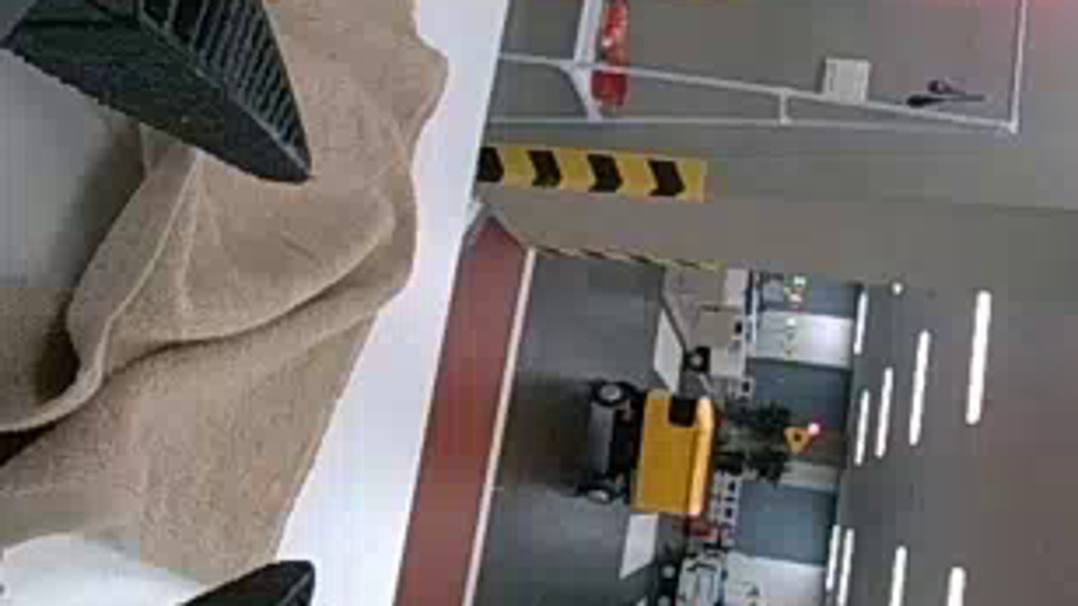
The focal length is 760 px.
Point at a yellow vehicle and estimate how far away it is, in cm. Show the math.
Pixel: (649, 450)
Opposite edges: (643, 508), (656, 390)
Span in the image = sqrt((656 - 643)**2 + (508 - 390)**2) = 119 px
Physical span ~ 72.1 cm
Depth = focal length * physical span / span in the image = 760 * 72.1 / 119 = 460.5 cm
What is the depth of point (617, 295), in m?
5.091
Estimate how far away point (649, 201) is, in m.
2.391
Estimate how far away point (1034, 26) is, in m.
2.106
